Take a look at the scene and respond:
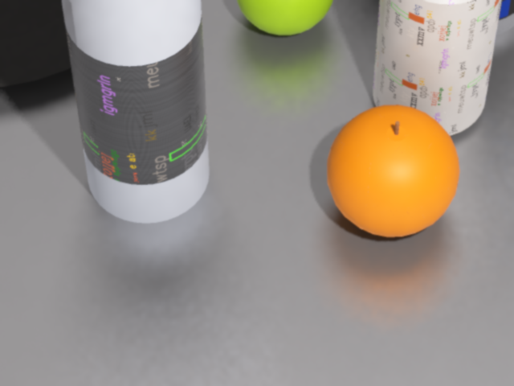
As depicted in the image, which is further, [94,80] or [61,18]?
[61,18]

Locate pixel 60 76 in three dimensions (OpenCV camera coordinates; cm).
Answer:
(-12.8, -7.6, 113.1)

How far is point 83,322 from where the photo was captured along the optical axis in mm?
1022

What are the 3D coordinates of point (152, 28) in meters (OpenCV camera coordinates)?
(-0.055, -0.087, 0.920)

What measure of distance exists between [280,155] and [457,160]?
122mm

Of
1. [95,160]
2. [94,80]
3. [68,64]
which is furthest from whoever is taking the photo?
[68,64]

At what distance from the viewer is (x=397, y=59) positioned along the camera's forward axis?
104.6 centimetres

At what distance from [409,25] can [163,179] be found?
0.17m

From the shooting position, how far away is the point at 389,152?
100.4 cm

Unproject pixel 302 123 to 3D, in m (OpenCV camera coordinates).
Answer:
(0.029, -0.044, 1.107)

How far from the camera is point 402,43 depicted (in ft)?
3.38

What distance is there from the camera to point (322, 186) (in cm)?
107.8

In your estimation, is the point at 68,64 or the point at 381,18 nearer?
the point at 381,18

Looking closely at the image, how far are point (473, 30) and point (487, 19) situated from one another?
0.034 ft

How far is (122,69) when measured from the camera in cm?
94.4

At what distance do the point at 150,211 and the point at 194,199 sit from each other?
31mm

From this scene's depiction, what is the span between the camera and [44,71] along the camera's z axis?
3.650 feet

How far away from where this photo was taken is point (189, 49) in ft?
3.14

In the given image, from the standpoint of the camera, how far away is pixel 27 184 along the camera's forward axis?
3.545 ft

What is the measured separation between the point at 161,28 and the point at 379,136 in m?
0.16

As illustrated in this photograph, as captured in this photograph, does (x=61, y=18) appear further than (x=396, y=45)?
Yes

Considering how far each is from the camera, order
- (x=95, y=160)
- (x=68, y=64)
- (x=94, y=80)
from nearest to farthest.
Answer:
(x=94, y=80) → (x=95, y=160) → (x=68, y=64)

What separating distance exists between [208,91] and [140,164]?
0.12 metres
